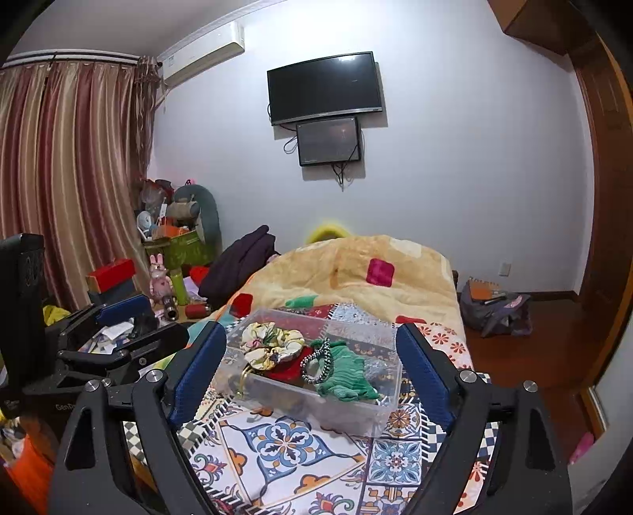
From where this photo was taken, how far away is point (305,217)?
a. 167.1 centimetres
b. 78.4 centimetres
a. 167.1 centimetres

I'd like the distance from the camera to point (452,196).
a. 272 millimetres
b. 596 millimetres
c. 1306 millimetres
c. 1306 millimetres

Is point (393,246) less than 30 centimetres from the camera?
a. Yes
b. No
b. No

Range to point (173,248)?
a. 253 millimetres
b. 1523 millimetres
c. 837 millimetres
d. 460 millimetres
b. 1523 millimetres

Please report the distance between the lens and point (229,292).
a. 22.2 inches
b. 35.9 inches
b. 35.9 inches

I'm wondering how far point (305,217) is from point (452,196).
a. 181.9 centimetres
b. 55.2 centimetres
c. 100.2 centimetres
c. 100.2 centimetres

